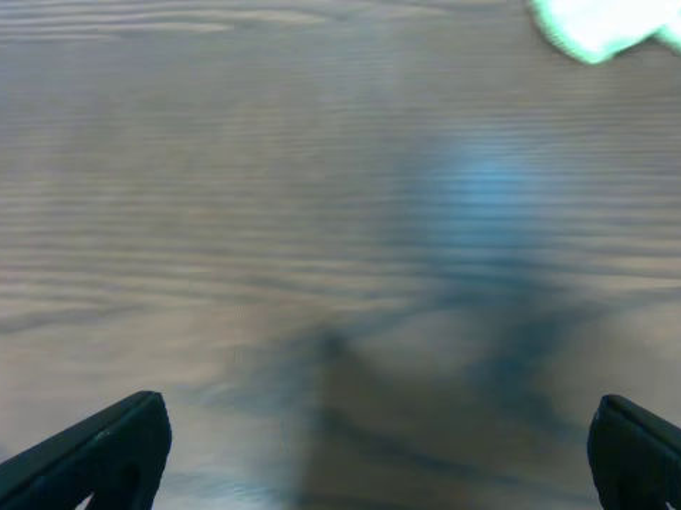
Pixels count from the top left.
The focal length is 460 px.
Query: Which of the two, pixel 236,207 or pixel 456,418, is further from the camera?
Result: pixel 236,207
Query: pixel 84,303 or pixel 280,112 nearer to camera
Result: pixel 84,303
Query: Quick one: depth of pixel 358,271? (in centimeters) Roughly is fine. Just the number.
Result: 20
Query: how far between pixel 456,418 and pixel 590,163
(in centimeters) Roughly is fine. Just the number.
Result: 14
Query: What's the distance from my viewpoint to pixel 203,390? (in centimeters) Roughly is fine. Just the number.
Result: 19
